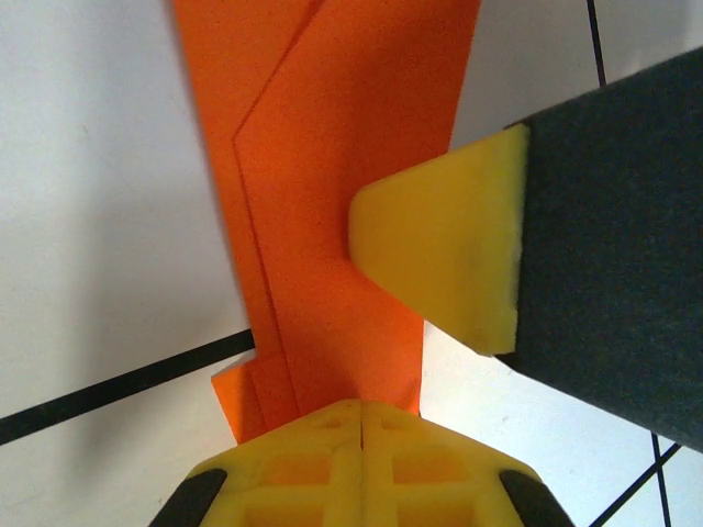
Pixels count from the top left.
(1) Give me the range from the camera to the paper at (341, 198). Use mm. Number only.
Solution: 90
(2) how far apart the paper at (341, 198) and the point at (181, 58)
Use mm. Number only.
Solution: 39
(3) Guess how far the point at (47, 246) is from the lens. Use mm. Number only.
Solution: 68
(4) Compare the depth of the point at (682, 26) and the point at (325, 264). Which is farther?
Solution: point at (682, 26)
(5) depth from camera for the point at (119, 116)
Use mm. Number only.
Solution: 73
